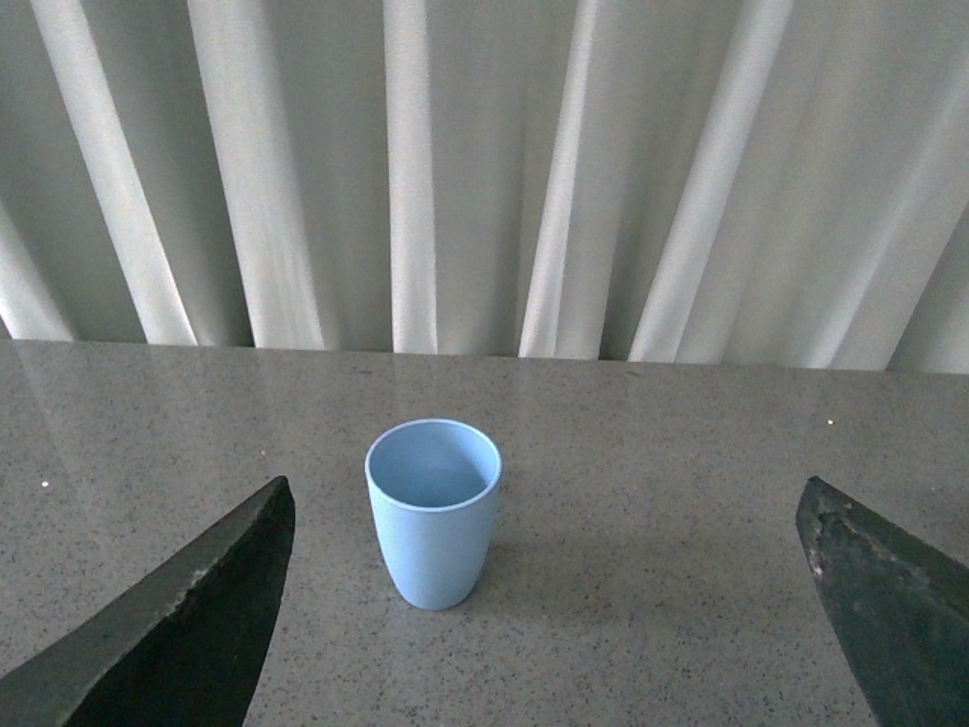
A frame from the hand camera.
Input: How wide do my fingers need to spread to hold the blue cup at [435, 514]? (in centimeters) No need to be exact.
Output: 7 centimeters
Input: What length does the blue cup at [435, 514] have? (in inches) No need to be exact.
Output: 5 inches
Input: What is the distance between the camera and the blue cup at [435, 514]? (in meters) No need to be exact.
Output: 0.31 meters
